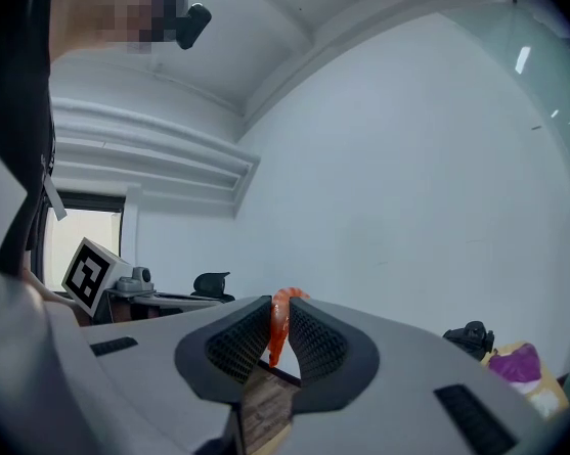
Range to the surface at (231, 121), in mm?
1818
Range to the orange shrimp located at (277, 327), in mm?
99
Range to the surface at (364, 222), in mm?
745
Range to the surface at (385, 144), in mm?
663
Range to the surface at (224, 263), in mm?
1475
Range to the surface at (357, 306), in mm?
736
